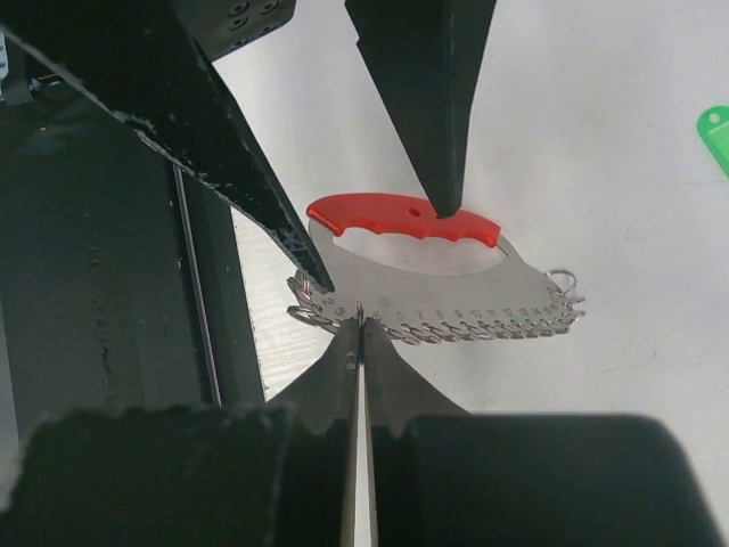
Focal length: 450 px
I'd like the distance from the camera to the spot at pixel (x=343, y=174).
A. 18.5 centimetres B. 39.8 centimetres C. 27.2 centimetres
C
What's the camera depth reading for the spot at pixel (x=88, y=374)?
A. 28.1 centimetres B. 60.9 centimetres
A
Distance, the spot at pixel (x=82, y=344) to the spot at pixel (x=609, y=456)?
A. 48.3 centimetres B. 32.2 centimetres C. 72.5 centimetres D. 21.4 centimetres
B
For the spot at pixel (x=82, y=344) and the spot at pixel (x=295, y=228), which is farther from the camera?
A. the spot at pixel (x=295, y=228) B. the spot at pixel (x=82, y=344)
B
Depth to the spot at pixel (x=76, y=244), please.
A. 49.9 centimetres B. 16.5 centimetres C. 28.7 centimetres D. 86.8 centimetres
C
